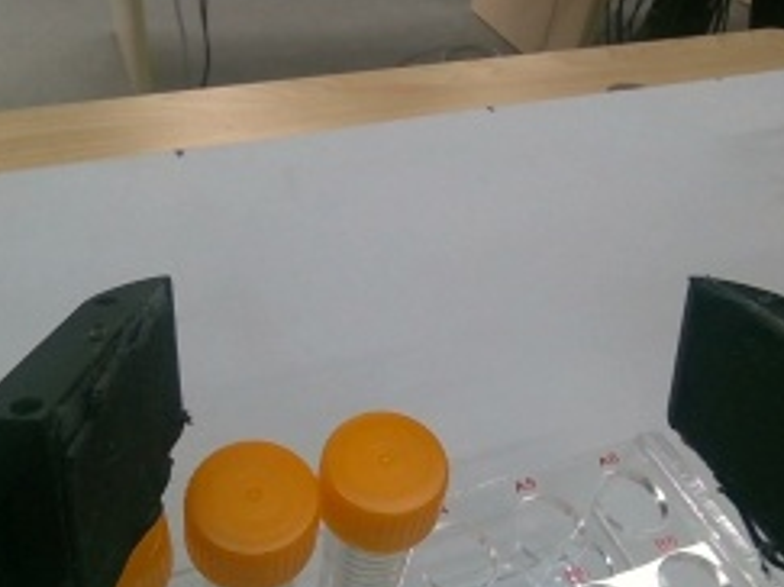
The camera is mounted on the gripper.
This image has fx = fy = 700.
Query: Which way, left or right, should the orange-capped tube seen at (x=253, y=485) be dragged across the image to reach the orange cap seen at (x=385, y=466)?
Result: Right
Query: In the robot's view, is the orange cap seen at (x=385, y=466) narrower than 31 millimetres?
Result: Yes
